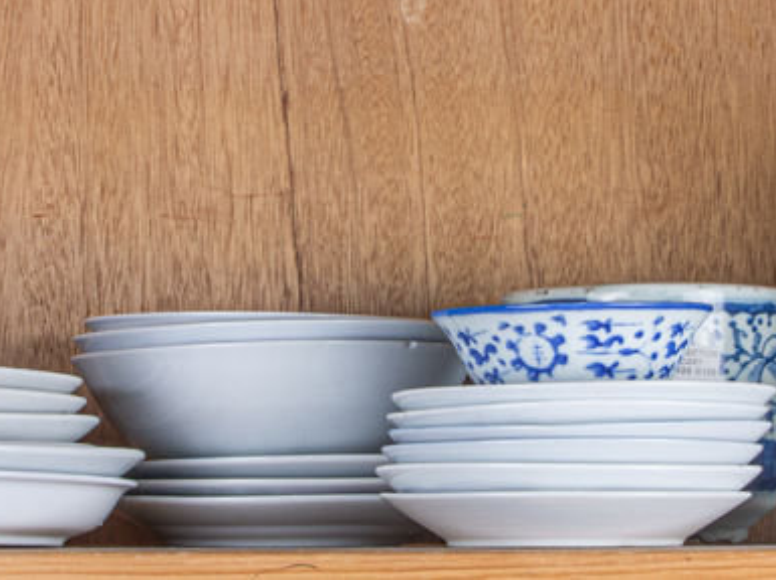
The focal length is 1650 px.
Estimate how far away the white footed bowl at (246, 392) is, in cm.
88.3
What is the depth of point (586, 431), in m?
0.744
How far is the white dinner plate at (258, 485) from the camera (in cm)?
86.2
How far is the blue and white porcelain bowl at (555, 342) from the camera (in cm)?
79.0
